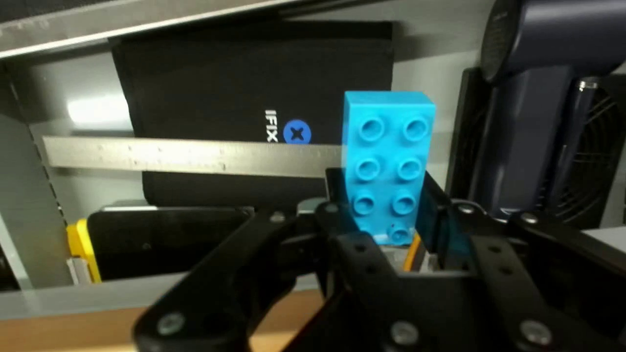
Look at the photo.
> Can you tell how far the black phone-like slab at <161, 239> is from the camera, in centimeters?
Approximately 32.1 cm.
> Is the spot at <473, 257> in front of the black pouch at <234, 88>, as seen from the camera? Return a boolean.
true
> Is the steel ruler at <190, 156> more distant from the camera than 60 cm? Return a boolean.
false
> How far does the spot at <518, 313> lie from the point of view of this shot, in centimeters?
Around 7.2 cm.
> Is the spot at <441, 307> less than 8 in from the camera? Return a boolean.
true
